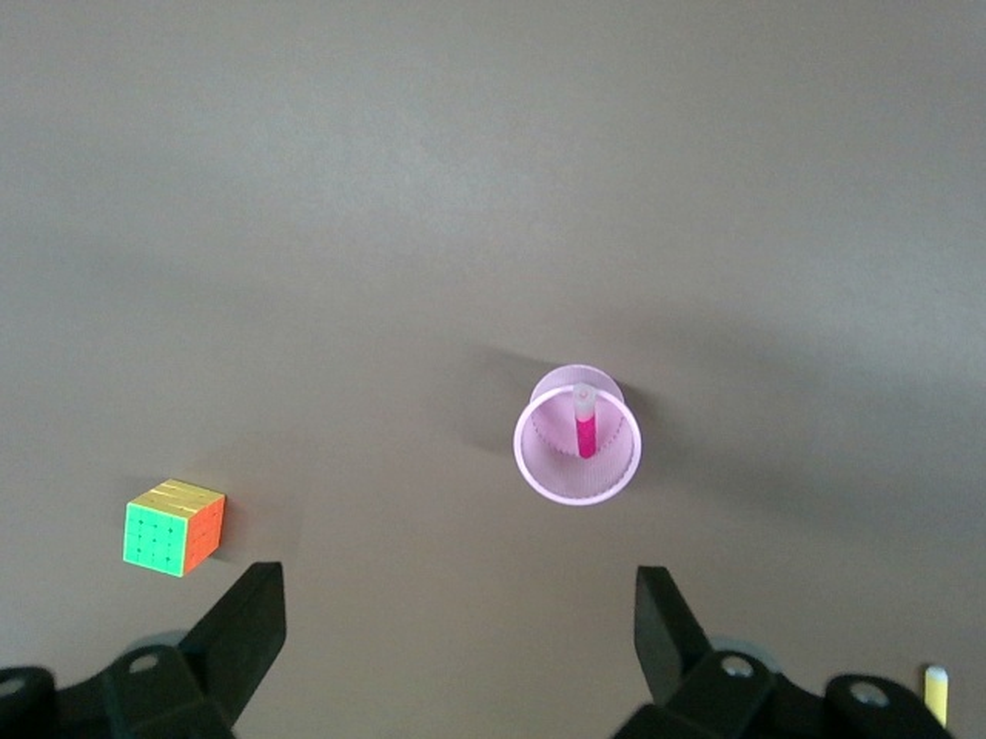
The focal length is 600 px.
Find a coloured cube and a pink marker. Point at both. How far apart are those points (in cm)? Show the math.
Coloured cube: pixel (173, 524), depth ≈ 52.5 cm
Pink marker: pixel (583, 393), depth ≈ 41.0 cm
Gap in the image plane ≈ 36.6 cm
Depth gap = 52.5 − 41.0 = 11.5 cm
Straight-line distance = √(gap in the image plane² + depth gap²) = √(36.6² + 11.5²) = 38.4 cm
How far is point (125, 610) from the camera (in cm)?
62.2
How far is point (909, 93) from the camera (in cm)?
43.5
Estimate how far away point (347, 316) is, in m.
0.526
